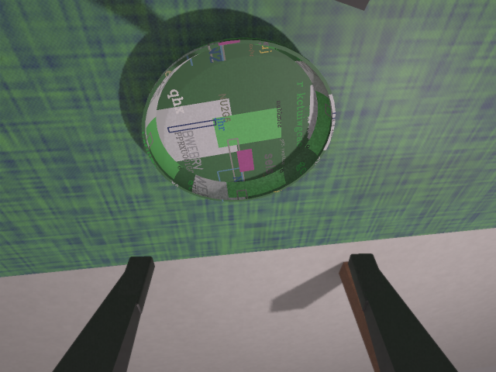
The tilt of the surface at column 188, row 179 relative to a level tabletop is 65 degrees.
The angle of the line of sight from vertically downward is 46 degrees.
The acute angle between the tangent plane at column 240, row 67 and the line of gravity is 90 degrees.
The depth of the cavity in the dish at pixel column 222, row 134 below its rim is 1.3 centimeters.
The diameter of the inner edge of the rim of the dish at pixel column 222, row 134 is 11.0 centimeters.
